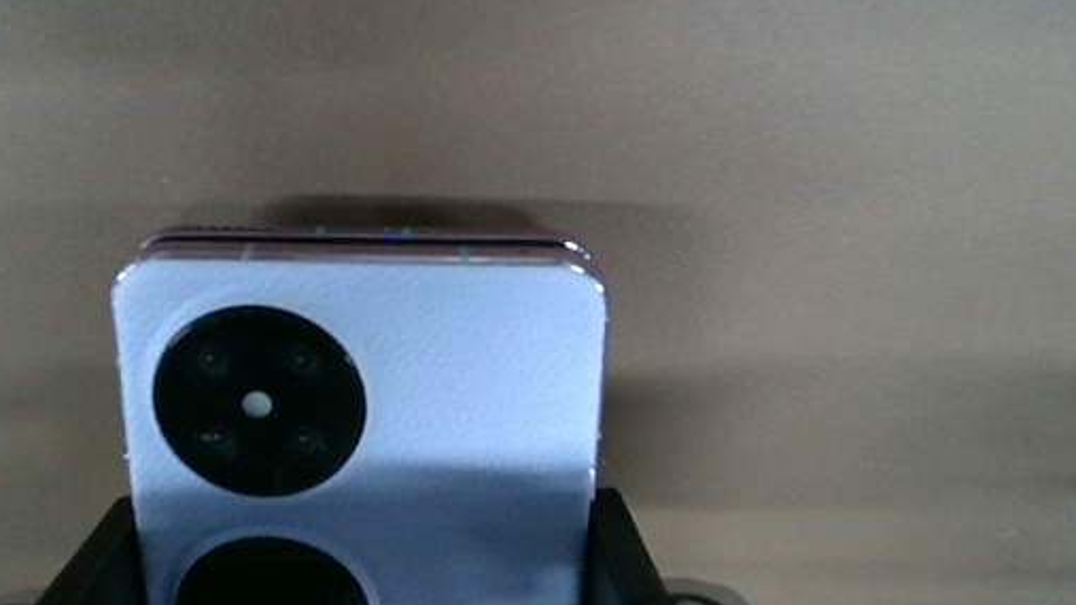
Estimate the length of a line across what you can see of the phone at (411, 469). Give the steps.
Real span ≈ 7.1 cm
Opposite edges: (129, 465), (596, 473)
Span in pixels = sqrt((596 - 129)^2 + (473 - 465)^2) = 467 px
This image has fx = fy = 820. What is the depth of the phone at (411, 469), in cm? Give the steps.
Depth = focal length * real span / span in pixels = 820 * 7.1 / 467 = 12.5 cm
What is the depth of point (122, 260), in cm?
15.0
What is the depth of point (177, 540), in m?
0.128
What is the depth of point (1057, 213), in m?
0.135
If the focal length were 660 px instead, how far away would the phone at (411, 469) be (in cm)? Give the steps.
Depth = focal length * real span / span in pixels = 660 * 7.1 / 467 = 10.0 cm
